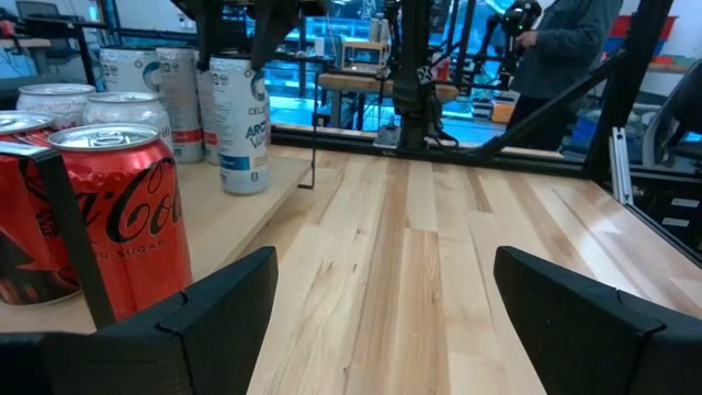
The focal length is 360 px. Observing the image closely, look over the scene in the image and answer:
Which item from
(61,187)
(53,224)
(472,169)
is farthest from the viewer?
(472,169)

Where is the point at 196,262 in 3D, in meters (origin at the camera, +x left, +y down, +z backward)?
(0.135, 0.053, -0.303)

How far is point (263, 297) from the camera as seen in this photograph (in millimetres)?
93

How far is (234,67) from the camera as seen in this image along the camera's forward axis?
0.374m

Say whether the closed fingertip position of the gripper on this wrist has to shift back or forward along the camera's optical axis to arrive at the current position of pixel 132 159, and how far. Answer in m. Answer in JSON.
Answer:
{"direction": "forward", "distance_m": 0.084}

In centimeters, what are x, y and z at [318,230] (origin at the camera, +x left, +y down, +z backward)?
(4.6, 3.8, -46.0)

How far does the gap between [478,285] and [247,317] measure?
1.111 feet

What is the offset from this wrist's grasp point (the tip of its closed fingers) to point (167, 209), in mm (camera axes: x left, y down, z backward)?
(125, -14, -107)

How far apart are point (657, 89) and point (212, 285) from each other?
500.5cm

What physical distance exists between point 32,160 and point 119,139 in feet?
0.153

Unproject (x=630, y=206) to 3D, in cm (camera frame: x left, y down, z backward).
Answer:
(-47.2, 0.9, -60.0)

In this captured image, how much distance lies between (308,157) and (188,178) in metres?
0.290

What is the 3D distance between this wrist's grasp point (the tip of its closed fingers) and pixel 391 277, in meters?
0.280

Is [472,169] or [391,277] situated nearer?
[391,277]

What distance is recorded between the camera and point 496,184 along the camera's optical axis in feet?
2.150

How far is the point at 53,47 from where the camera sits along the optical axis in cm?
376.7

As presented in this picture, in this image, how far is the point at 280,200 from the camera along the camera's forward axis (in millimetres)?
442

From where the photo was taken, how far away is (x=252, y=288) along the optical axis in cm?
8.6

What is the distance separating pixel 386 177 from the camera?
0.654 m

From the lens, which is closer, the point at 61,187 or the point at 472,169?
the point at 61,187

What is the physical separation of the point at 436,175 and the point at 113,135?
564 millimetres

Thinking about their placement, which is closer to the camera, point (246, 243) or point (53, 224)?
point (53, 224)

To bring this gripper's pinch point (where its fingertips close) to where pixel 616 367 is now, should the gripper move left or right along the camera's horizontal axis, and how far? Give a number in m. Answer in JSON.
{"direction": "right", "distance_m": 0.038}

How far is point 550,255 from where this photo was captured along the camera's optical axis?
44.2 cm

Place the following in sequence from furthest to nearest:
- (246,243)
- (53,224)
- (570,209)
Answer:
(570,209)
(246,243)
(53,224)

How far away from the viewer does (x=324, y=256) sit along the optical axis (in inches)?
16.14

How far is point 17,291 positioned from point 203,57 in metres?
0.275
